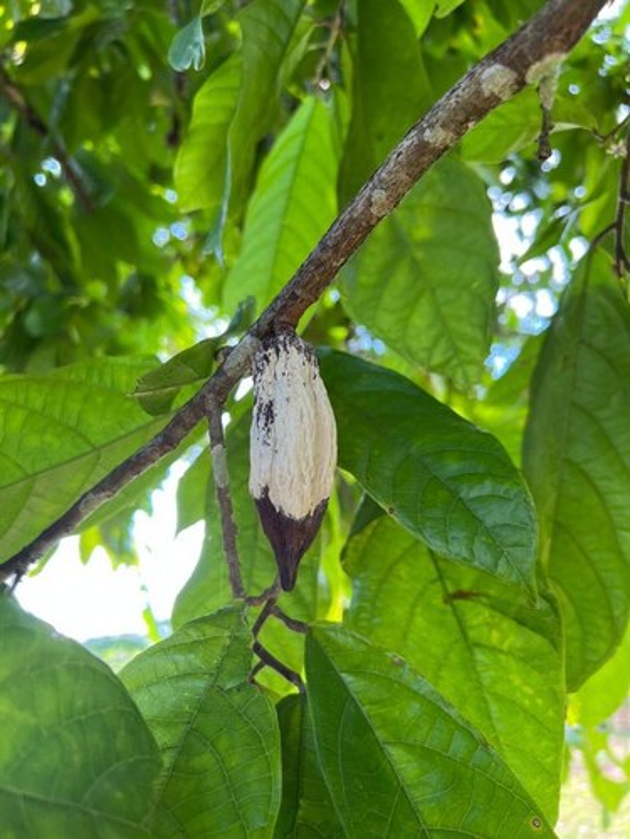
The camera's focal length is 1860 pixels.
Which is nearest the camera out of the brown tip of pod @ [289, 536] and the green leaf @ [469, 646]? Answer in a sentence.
Comparing how far the brown tip of pod @ [289, 536] and the green leaf @ [469, 646] are from the camera, the nearer is the brown tip of pod.
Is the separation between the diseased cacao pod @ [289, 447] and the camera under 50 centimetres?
No.
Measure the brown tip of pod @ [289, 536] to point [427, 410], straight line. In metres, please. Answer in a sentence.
The real-world distance between the brown tip of pod @ [289, 536] and point [427, 410] is approximately 0.223 metres.
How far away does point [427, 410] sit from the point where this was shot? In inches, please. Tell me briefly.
The distance from the camera to point [427, 410] is 45.5 inches.
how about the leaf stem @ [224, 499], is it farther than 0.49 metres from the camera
Yes.
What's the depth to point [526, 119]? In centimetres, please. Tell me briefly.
The range from the camera to point [526, 119] is 129.9 centimetres.
